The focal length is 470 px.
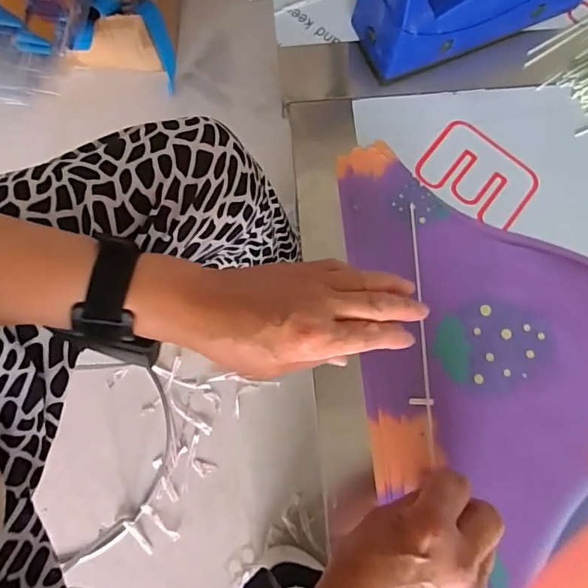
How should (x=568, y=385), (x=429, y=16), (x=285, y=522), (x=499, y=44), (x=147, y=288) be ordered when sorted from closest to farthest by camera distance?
(x=147, y=288), (x=429, y=16), (x=568, y=385), (x=499, y=44), (x=285, y=522)

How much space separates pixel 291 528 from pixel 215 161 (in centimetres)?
62.2

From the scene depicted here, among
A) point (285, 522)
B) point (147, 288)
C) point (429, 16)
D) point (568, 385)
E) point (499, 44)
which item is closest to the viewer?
point (147, 288)

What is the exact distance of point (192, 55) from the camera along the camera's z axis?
2.955 feet

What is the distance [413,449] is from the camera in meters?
0.363

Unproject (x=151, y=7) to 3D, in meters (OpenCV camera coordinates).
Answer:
(-0.236, -0.476, 0.736)

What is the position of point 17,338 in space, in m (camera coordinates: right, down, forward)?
(-0.196, 0.030, 0.345)

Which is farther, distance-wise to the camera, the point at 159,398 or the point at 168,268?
the point at 159,398

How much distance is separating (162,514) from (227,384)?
0.709ft

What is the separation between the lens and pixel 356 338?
1.010 feet

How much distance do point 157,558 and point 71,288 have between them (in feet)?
2.130

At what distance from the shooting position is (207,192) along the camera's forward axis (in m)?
0.372

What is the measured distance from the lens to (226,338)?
29.3cm

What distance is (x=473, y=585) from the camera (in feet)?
0.925

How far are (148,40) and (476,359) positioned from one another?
74.6cm

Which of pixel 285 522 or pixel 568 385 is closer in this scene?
pixel 568 385

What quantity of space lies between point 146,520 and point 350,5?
773 mm

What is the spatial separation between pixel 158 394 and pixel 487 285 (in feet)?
1.980

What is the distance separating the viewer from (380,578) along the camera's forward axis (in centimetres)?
28.0

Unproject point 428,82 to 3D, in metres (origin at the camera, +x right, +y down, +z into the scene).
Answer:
(0.121, -0.191, 0.404)

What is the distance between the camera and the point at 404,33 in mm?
342

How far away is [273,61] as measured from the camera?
0.880 m

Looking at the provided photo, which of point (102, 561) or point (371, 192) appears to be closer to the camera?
point (371, 192)
